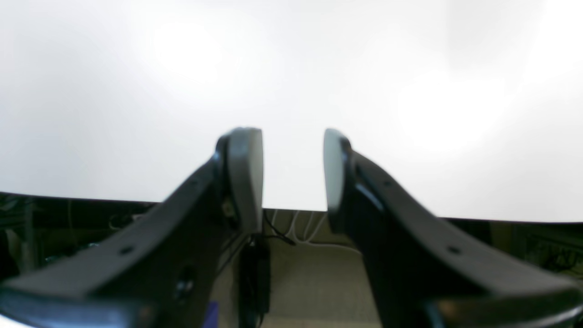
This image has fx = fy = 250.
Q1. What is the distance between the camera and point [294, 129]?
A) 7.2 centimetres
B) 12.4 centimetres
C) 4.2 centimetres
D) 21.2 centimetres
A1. D

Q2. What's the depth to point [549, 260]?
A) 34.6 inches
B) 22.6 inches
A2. A

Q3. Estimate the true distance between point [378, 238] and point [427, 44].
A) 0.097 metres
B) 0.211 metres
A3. B

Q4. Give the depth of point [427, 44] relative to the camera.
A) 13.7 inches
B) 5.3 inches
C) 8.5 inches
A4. C

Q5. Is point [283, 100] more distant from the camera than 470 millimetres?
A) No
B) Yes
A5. A

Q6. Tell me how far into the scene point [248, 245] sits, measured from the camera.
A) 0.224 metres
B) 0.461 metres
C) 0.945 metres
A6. C

